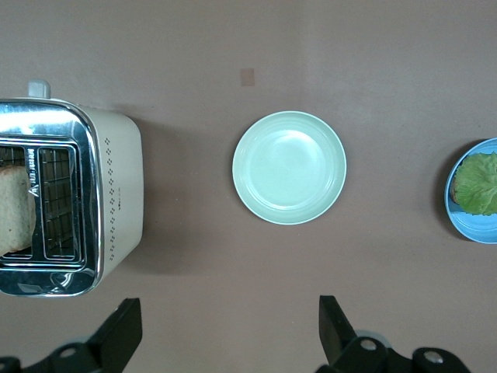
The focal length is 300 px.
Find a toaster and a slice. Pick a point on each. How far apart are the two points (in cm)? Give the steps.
Toaster: pixel (78, 151), depth: about 35.4 cm
Slice: pixel (18, 217), depth: about 36.5 cm
Difference across the image: about 11.4 cm
Depth difference = 36.5 - 35.4 = 1.1 cm
Straight-line distance = sqrt(difference across the image^2 + depth difference^2) = sqrt(11.4^2 + 1.1^2) = 11.5 cm
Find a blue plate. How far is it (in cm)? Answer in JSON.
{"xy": [478, 228], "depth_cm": 56.5}
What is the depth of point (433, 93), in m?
0.536
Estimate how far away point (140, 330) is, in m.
0.150
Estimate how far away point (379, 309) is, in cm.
59.9
